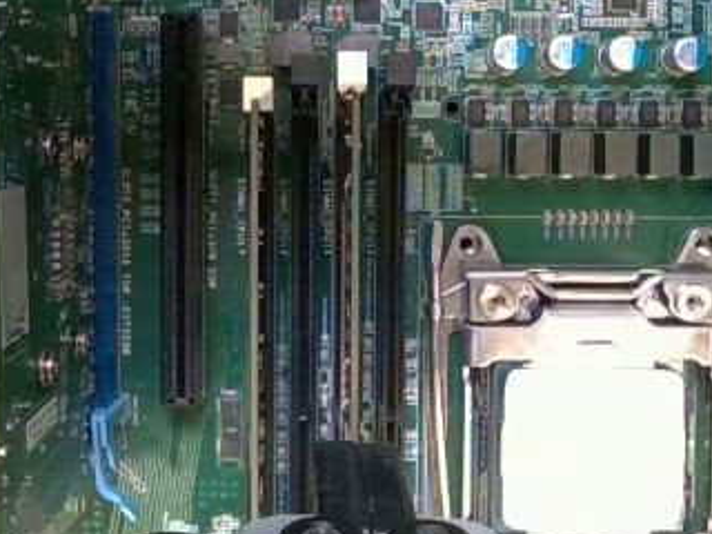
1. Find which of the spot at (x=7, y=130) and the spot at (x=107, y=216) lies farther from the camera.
spot at (x=107, y=216)
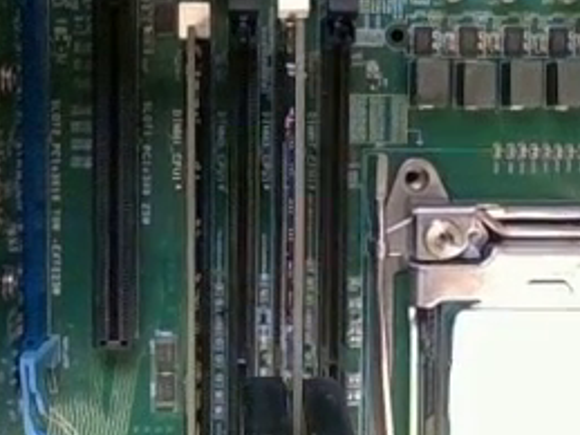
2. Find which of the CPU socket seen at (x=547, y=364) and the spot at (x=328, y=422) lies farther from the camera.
CPU socket seen at (x=547, y=364)
